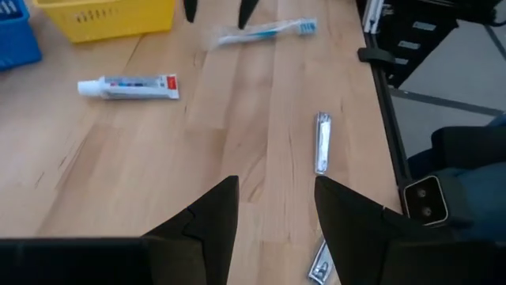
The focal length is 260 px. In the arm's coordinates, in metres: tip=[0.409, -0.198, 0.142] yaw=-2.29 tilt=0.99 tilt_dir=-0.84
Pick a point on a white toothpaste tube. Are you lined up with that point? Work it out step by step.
White toothpaste tube: pixel (115, 87)
Going straight down, the gripper lands at: (237, 260)
Offset right in the image ≈ -0.141 m
Offset up in the image ≈ 0.160 m
Image right, in the arm's axes = (cos(yaw), sin(yaw)) = (cos(-2.29), sin(-2.29)) = (-0.659, -0.752)
Image up, in the arm's axes = (-sin(yaw), cos(yaw)) = (0.752, -0.659)
Move = offset right × image right + offset up × image up = -0.141 × (-0.659, -0.752) + 0.160 × (0.752, -0.659) = (0.213, 0.001) m
Goal = tip + move = (0.409, -0.198) + (0.213, 0.001) = (0.622, -0.197) m
Distance to move = √(0.213² + 0.001²) = 0.213 m
Lined up (within 0.02 m)? 0.213 ≥ 0.02, so no
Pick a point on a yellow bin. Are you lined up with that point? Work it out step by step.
Yellow bin: pixel (90, 20)
Going straight down, the gripper lands at: (237, 260)
Offset right in the image ≈ -0.191 m
Offset up in the image ≈ 0.245 m
Image right, in the arm's axes = (cos(yaw), sin(yaw)) = (cos(-2.29), sin(-2.29)) = (-0.659, -0.752)
Image up, in the arm's axes = (-sin(yaw), cos(yaw)) = (0.752, -0.659)
Move = offset right × image right + offset up × image up = -0.191 × (-0.659, -0.752) + 0.245 × (0.752, -0.659) = (0.310, -0.018) m
Goal = tip + move = (0.409, -0.198) + (0.310, -0.018) = (0.719, -0.216) m
Distance to move = √(0.310² + (-0.018)²) = 0.311 m
Lined up (within 0.02 m)? 0.311 ≥ 0.02, so no
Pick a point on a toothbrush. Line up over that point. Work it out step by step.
Toothbrush: pixel (303, 26)
Going straight down, the gripper lands at: (237, 260)
Offset right in the image ≈ 0.081 m
Offset up in the image ≈ 0.326 m
Image right, in the arm's axes = (cos(yaw), sin(yaw)) = (cos(-2.29), sin(-2.29)) = (-0.659, -0.752)
Image up, in the arm's axes = (-sin(yaw), cos(yaw)) = (0.752, -0.659)
Move = offset right × image right + offset up × image up = 0.081 × (-0.659, -0.752) + 0.326 × (0.752, -0.659) = (0.192, -0.276) m
Goal = tip + move = (0.409, -0.198) + (0.192, -0.276) = (0.601, -0.474) m
Distance to move = √(0.192² + (-0.276)²) = 0.336 m
Lined up already (within 0.02 m)? 0.336 ≥ 0.02, so no
